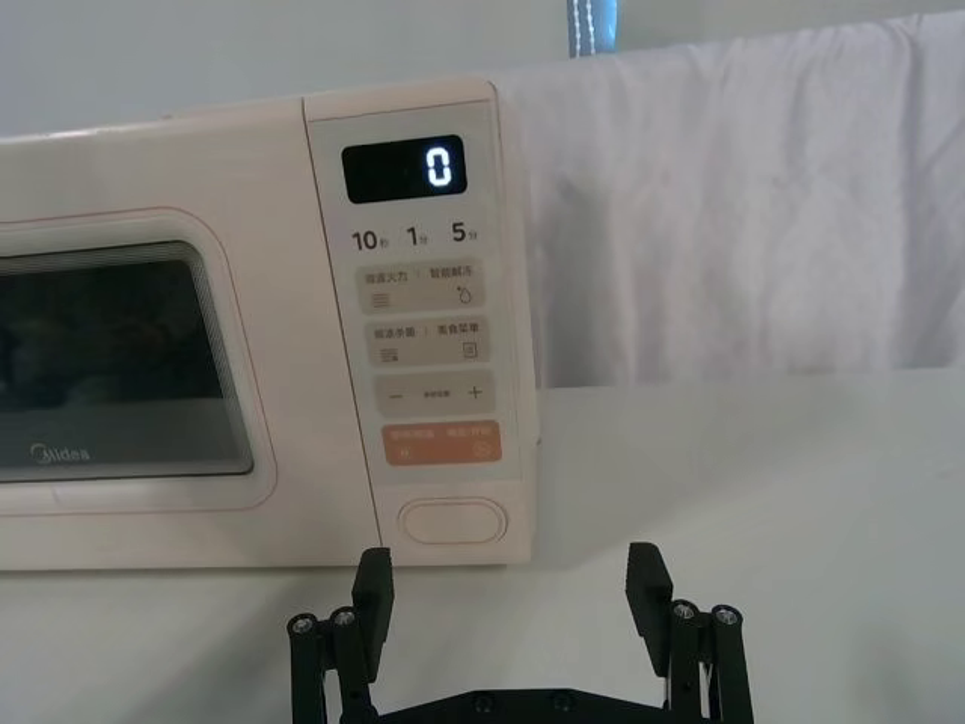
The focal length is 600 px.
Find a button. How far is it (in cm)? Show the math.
Position in the image: (451, 524)
Edge pixels: (398, 521), (507, 521)
Apparent size = 507 - 398 = 109 px
Real size: about 5.8 cm
Depth = focal length * real size / apparent size = 600 * 5.8 / 109 = 31.9 cm
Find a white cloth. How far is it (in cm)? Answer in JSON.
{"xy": [724, 213], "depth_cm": 59.1}
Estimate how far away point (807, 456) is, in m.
0.417
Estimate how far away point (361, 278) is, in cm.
27.2
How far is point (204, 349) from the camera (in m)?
0.298
